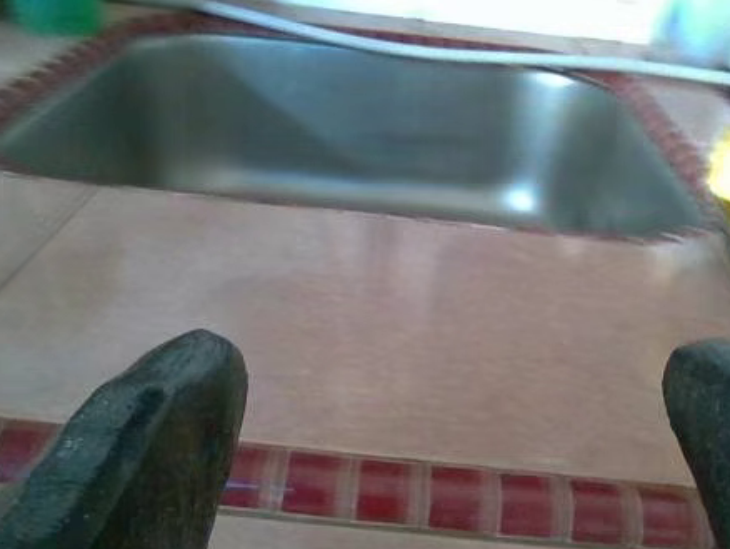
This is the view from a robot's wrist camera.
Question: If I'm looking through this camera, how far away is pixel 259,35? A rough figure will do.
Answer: 61 cm

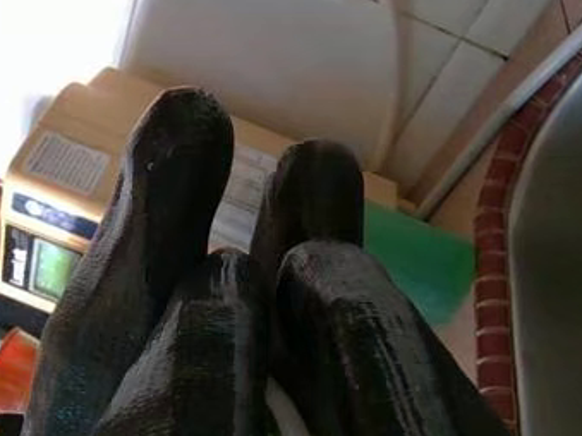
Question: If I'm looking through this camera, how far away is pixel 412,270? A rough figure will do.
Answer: 42 cm

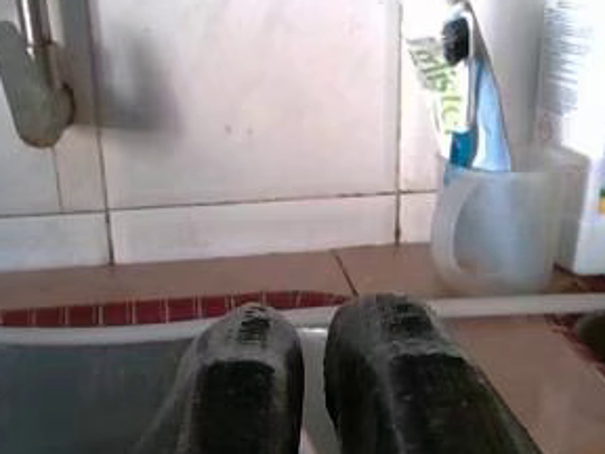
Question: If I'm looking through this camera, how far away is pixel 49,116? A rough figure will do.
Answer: 46 cm

